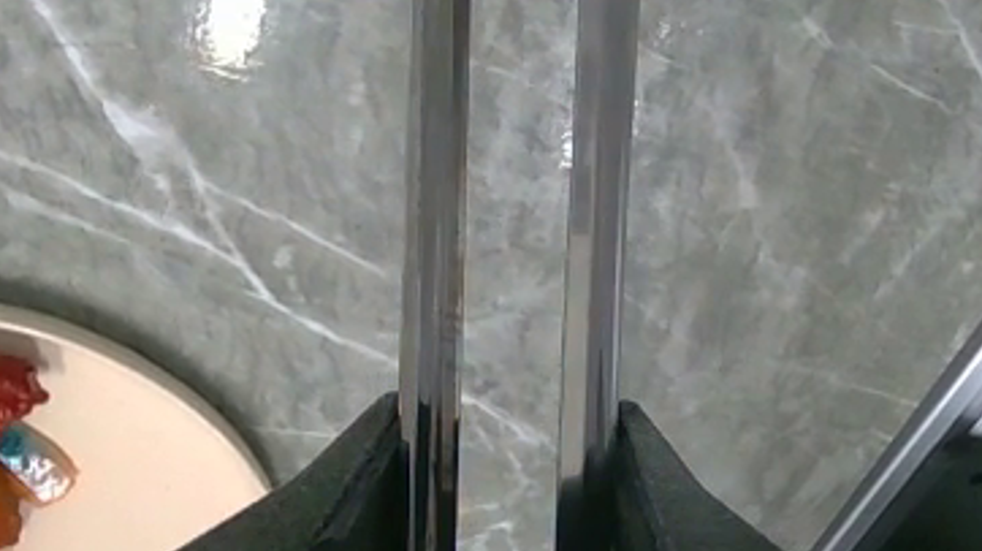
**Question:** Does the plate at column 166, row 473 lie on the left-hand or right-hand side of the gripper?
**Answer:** Left.

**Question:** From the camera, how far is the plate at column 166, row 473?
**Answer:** Approximately 35.6cm.

